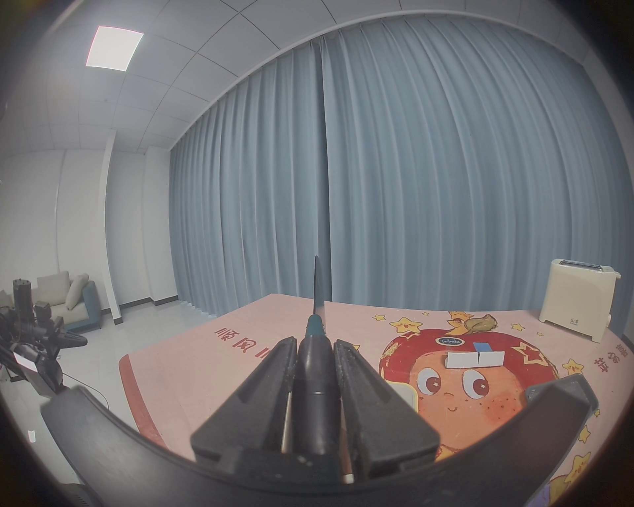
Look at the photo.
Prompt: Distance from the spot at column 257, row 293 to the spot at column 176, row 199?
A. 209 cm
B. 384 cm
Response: A

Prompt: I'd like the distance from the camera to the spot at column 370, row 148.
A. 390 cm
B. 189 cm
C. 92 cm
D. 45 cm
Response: C

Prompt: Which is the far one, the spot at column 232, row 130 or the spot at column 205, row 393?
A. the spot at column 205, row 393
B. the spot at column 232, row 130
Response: B

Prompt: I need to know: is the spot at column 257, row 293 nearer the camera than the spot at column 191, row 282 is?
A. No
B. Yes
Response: B

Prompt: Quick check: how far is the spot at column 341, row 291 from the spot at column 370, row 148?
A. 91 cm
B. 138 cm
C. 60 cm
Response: A

